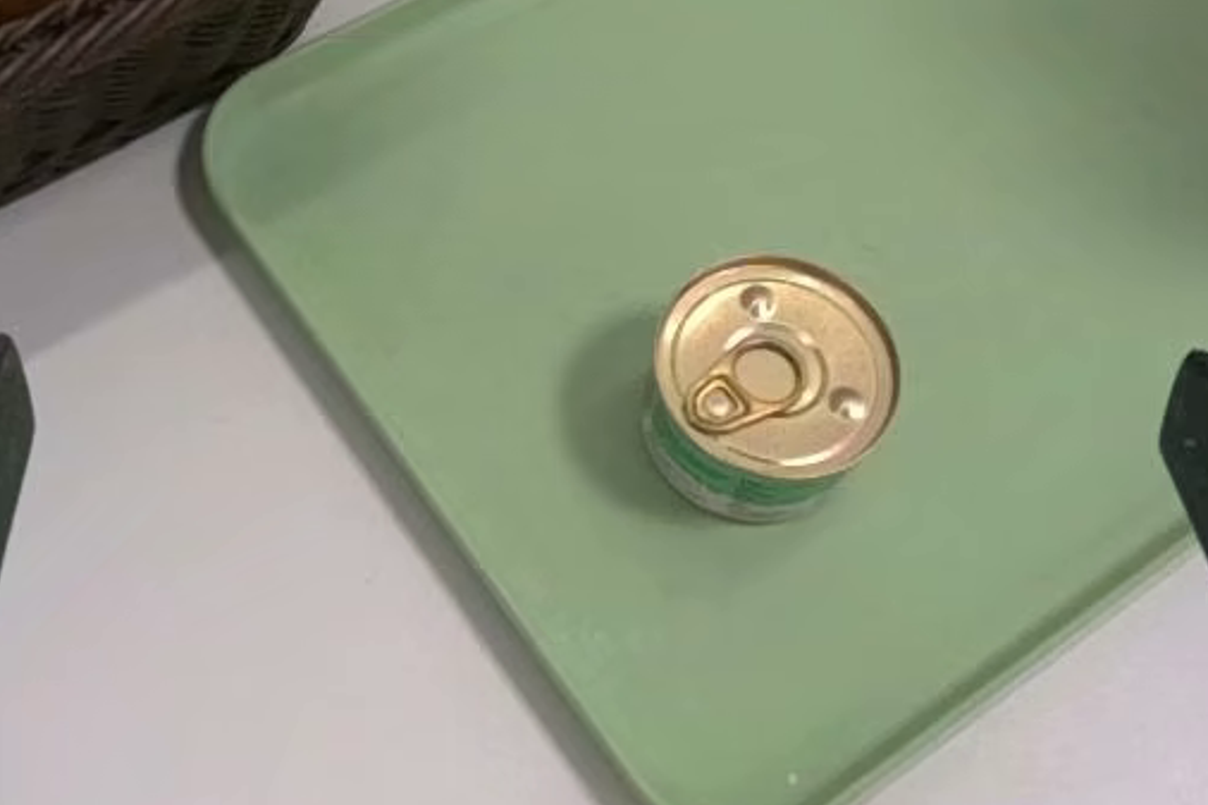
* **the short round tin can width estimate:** 7.2cm
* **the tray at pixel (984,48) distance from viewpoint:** 49.5cm
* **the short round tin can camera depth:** 40.5cm
